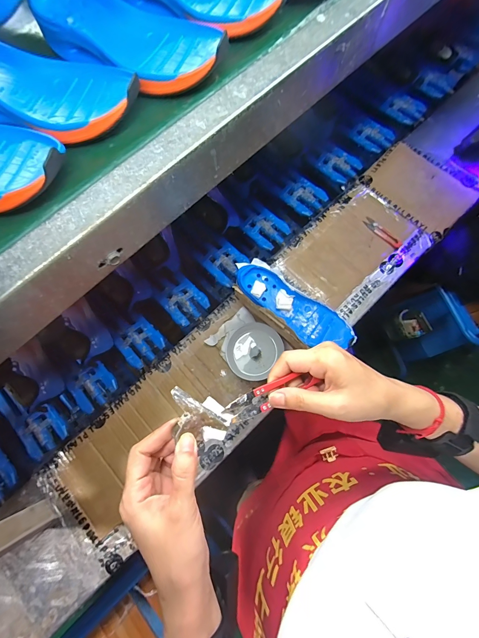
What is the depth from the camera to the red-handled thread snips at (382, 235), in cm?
68.2
